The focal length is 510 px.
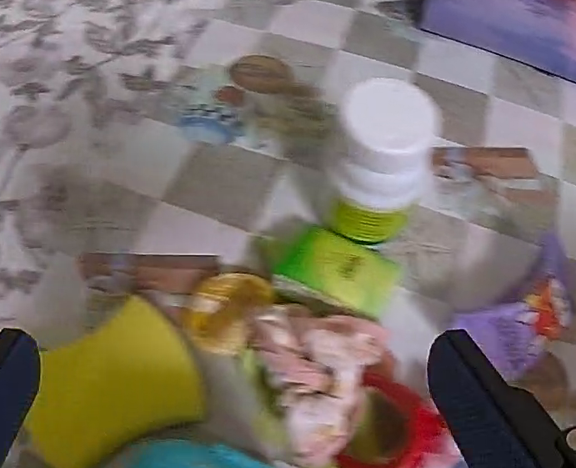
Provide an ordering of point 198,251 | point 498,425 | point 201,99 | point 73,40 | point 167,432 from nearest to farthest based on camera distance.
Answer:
point 498,425, point 167,432, point 198,251, point 201,99, point 73,40

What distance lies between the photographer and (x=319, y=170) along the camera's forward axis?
34.9cm

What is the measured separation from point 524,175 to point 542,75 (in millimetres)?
117

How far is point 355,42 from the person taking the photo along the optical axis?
0.41 metres

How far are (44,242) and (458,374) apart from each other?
0.30 m

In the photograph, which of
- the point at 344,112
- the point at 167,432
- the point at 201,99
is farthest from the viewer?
the point at 201,99

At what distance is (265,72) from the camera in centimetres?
39.3

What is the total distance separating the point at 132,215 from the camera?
330mm

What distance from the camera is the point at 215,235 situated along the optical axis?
324mm

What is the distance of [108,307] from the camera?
30.0cm

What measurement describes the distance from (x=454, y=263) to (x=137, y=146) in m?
0.24

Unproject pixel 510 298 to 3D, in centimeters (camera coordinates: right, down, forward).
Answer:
(13.5, 4.0, 28.8)

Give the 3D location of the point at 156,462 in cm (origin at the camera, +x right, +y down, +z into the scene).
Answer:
(-4.9, 9.1, 18.2)

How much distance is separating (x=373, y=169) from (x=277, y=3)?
265 mm

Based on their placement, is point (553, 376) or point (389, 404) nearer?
point (389, 404)

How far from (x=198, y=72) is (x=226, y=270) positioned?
175mm

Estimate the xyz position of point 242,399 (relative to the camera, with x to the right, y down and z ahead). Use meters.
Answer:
(-0.024, 0.093, 0.277)

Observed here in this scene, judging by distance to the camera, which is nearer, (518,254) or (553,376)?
(553,376)

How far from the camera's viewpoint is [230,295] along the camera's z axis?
0.29 meters

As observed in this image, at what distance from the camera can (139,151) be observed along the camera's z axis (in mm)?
356

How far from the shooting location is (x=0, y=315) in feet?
0.96

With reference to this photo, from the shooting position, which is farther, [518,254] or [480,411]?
[518,254]

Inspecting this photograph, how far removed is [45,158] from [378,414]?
0.29 meters
